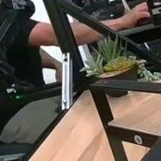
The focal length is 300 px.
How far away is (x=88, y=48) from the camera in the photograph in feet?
2.69

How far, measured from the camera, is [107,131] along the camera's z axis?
0.759ft

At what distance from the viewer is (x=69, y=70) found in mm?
796

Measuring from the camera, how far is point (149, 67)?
76.3 cm

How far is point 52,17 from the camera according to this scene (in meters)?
0.79

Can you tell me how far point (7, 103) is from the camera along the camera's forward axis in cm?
93.8

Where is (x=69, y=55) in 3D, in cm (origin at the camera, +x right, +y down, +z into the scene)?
(-2.3, -6.3, 80.9)

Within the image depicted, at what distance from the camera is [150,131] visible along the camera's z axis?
19.7cm

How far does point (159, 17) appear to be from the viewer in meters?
0.56

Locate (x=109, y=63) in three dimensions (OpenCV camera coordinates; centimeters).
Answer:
(6.9, -4.0, 70.1)

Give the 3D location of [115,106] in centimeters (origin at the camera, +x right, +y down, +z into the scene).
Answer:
(7.7, 5.5, 65.4)

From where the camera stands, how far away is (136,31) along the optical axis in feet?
3.66
